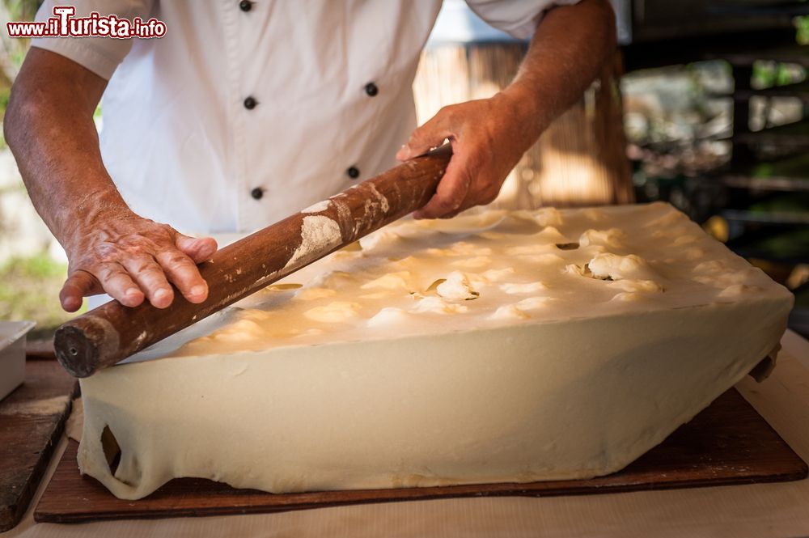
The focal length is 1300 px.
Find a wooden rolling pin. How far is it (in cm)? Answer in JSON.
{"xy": [252, 264], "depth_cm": 116.2}
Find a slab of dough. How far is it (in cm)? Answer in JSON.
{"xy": [447, 359], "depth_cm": 111.0}
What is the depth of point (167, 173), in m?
1.561
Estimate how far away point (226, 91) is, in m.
1.507
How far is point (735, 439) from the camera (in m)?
1.197
